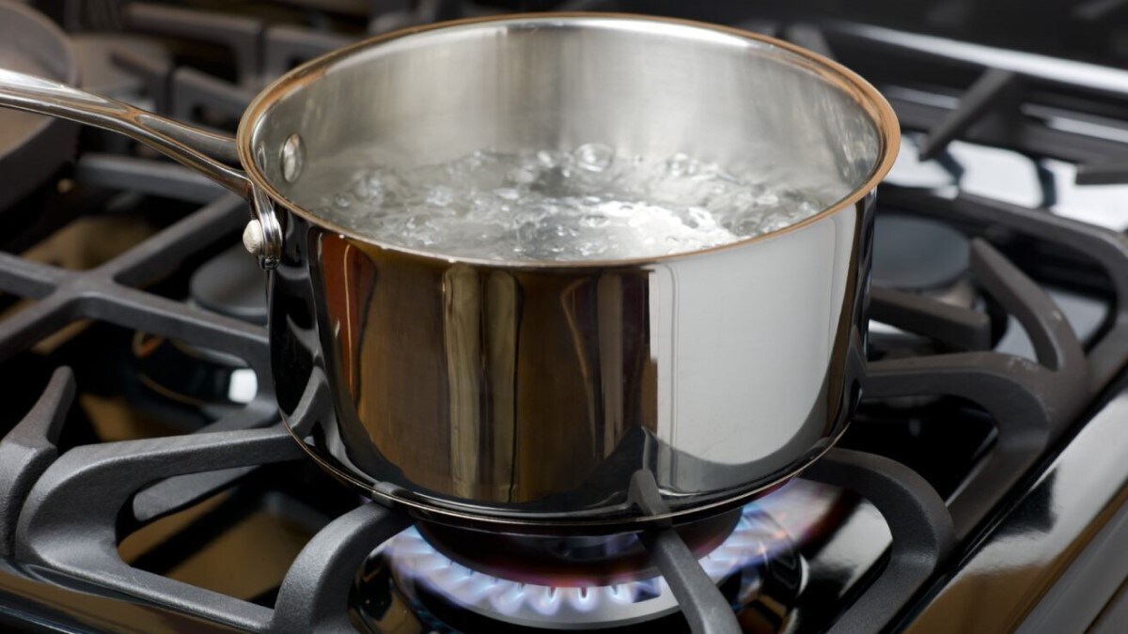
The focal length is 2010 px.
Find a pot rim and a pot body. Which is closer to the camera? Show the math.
Pot rim: pixel (805, 56), depth ≈ 63.1 cm
Pot body: pixel (569, 331), depth ≈ 51.5 cm
Comparison: 51.5 < 63.1
Answer: pot body
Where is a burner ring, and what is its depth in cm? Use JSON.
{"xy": [604, 604], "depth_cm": 58.5}
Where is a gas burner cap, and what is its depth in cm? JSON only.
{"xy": [917, 253], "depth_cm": 74.2}
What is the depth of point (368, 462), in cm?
55.5
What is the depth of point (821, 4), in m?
0.890
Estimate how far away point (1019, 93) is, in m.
0.825
